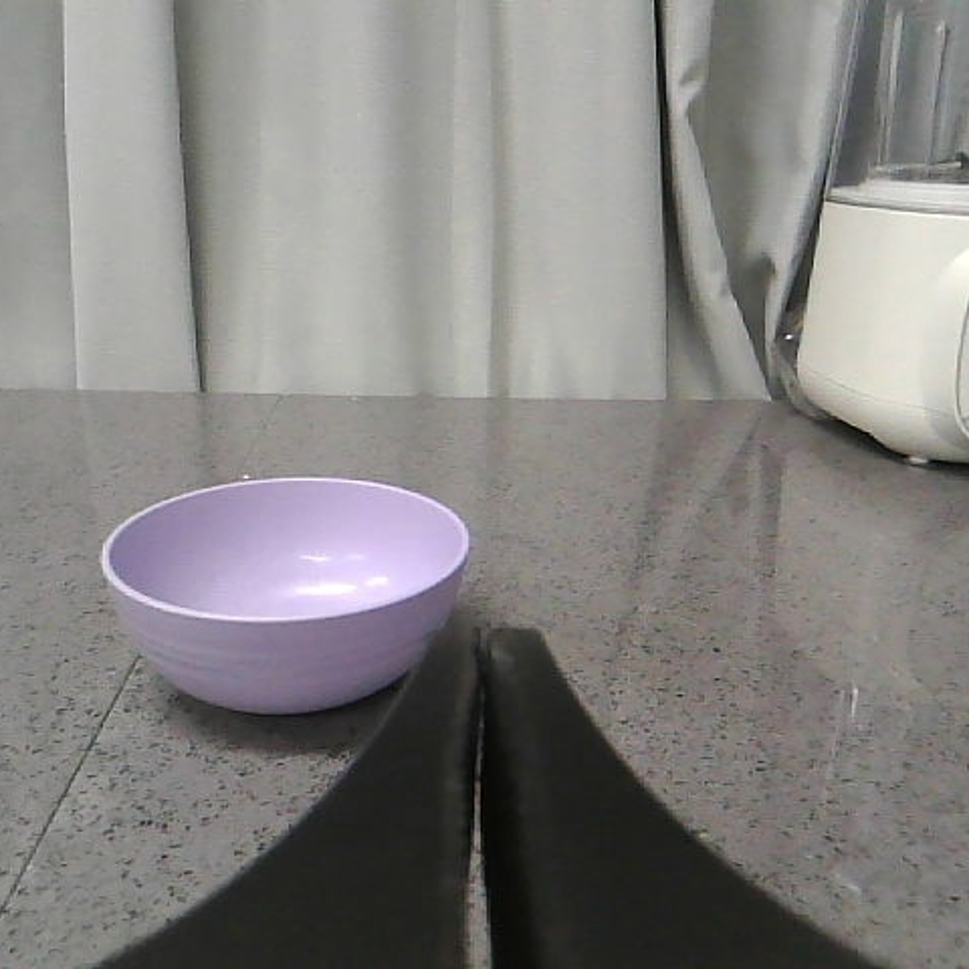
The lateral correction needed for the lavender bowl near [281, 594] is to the left.
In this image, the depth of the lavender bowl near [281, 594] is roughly 42.9 cm.
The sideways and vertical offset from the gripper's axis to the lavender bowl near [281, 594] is 8.4 cm left and 14.0 cm down.
